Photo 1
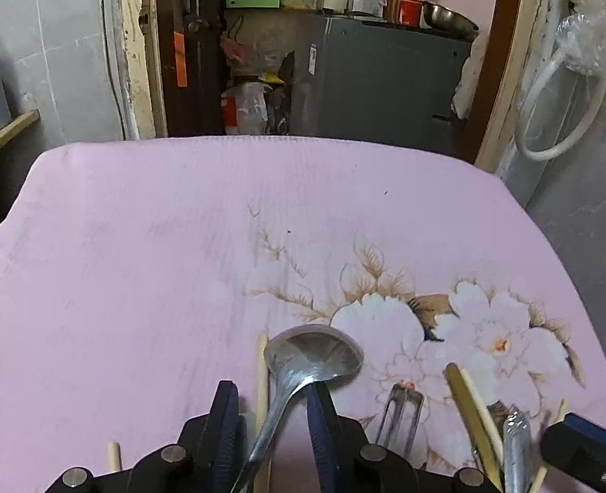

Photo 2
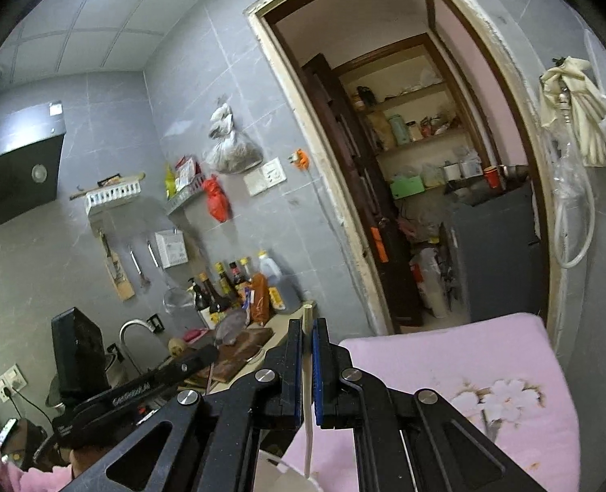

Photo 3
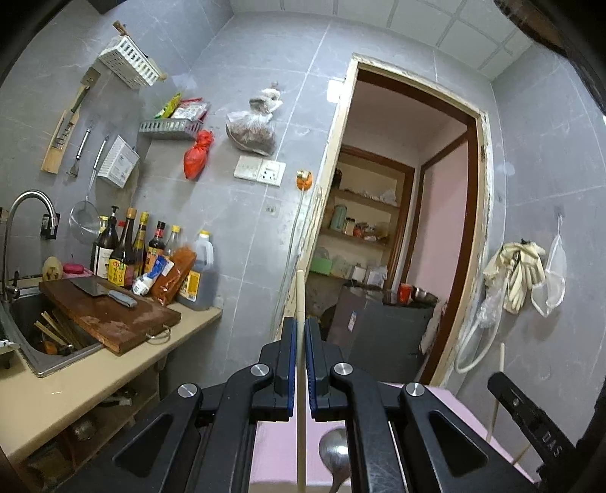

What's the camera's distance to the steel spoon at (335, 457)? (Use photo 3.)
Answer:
12.4 cm
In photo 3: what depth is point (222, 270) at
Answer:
78.1 cm
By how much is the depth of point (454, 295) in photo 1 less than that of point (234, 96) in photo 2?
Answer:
64.1 cm
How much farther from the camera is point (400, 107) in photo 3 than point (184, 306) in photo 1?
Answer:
127.7 cm
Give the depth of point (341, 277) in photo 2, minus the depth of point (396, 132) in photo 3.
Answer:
-92.2 cm
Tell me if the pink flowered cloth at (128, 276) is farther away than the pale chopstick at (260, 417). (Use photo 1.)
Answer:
yes
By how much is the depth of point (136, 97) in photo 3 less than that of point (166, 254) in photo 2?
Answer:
42.1 cm
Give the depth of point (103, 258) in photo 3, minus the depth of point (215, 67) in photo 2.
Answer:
-25.0 cm
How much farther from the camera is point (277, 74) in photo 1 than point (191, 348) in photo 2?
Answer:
62.3 cm
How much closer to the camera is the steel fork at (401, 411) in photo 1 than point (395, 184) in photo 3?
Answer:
196.9 cm
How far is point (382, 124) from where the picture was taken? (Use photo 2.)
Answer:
176.2 cm
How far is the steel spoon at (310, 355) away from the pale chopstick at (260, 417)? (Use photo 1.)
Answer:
3.6 cm
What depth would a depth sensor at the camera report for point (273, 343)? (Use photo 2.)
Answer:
74.9 cm
